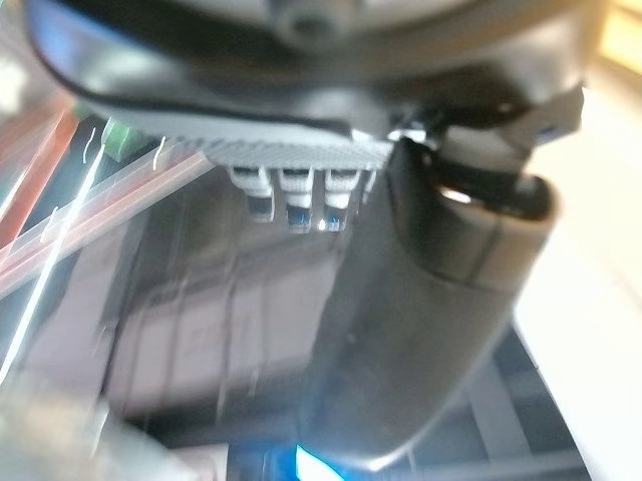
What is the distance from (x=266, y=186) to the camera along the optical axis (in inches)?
5.16

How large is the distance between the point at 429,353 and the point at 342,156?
4.9 cm

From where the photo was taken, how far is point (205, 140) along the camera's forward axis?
0.065m

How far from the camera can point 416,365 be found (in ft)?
0.242

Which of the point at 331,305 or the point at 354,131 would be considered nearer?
the point at 354,131

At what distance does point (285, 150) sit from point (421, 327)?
1.92 inches

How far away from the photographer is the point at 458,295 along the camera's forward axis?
6.1cm

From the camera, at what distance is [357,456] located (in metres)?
0.086

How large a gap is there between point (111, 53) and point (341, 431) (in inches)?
4.01

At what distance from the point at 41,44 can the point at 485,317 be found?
0.298 feet

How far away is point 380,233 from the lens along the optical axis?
0.061 meters

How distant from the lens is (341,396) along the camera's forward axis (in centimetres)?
8.7

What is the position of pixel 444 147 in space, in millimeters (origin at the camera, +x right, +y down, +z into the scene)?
(19, -18, 53)

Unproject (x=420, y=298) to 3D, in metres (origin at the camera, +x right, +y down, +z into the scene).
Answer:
(0.018, 0.009, 0.063)

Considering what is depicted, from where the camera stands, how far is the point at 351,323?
0.074 metres

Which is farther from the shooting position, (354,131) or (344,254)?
(344,254)

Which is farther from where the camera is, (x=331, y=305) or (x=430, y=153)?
(x=331, y=305)

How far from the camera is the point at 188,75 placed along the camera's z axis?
0.167ft

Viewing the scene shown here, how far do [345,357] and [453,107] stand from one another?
62 millimetres

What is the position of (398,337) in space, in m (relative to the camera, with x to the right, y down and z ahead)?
(0.015, 0.019, 0.070)
